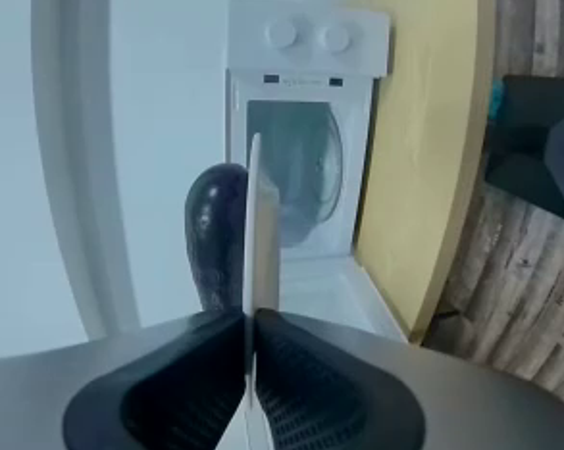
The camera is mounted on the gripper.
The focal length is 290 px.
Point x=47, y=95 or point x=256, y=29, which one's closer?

Point x=256, y=29

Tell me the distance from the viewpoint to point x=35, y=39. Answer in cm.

~47.3 centimeters

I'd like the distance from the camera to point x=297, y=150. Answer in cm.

~69.5 centimeters

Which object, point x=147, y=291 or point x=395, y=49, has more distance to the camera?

Point x=147, y=291

